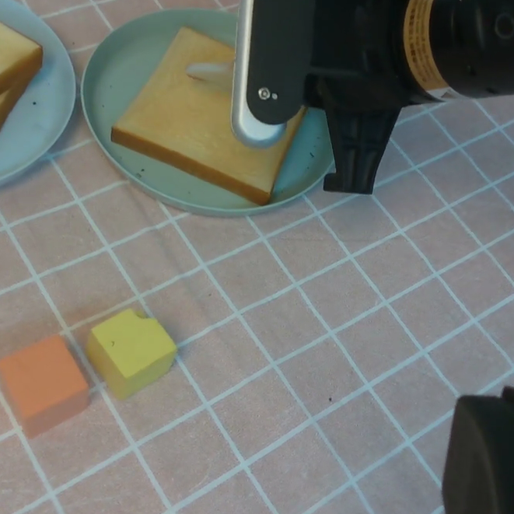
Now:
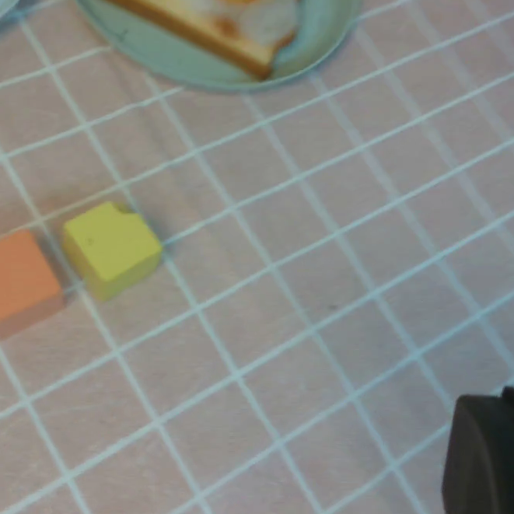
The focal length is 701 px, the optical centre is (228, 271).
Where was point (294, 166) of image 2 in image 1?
[290, 275]
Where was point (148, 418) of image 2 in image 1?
[162, 507]
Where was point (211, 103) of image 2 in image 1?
[213, 224]
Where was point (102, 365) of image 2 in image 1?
[120, 459]
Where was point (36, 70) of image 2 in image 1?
[66, 202]
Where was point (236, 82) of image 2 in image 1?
[239, 207]
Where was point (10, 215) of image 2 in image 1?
[41, 326]
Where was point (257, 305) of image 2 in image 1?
[261, 401]
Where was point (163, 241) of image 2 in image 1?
[176, 344]
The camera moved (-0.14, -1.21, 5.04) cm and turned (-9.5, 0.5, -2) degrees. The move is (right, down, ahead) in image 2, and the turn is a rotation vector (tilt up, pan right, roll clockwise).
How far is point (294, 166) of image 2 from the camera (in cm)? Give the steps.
Same point in image 1: (290, 275)
Lens distortion: small
Corrected for the turn = (290, 275) rotated by (9.5, -0.5, 2) degrees = (286, 160)
Shift in x = 286 - 294 = -8 px, too small to triangulate
Depth ~ 45.8 cm
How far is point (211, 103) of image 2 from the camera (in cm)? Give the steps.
Same point in image 1: (213, 224)
Lens distortion: small
Corrected for the turn = (213, 224) rotated by (9.5, -0.5, 2) degrees = (210, 104)
Shift in x = 210 - 211 = -1 px, too small to triangulate
Depth ~ 45.5 cm
